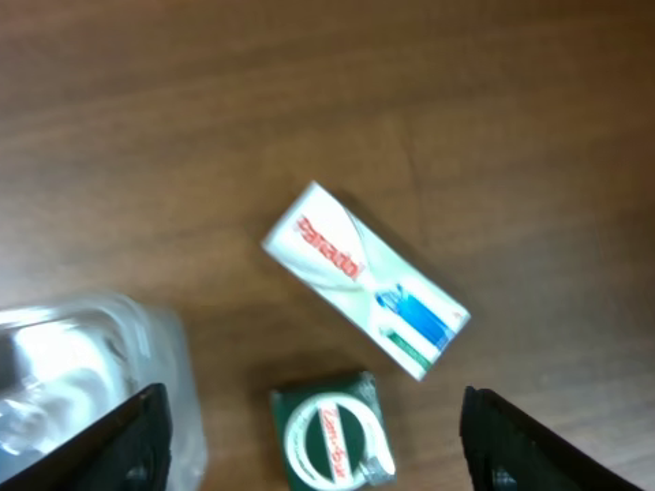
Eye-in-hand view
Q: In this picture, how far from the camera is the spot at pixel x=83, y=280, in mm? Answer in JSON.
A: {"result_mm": 274}
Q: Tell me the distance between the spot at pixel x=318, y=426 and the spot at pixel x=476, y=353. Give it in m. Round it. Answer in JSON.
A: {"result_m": 0.11}
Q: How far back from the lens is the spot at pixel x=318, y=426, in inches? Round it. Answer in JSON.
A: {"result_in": 10}
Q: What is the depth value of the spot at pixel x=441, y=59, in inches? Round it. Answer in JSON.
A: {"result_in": 12}
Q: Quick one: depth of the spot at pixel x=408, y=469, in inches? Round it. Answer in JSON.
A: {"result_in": 11}
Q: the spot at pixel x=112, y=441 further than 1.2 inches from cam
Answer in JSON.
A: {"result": true}
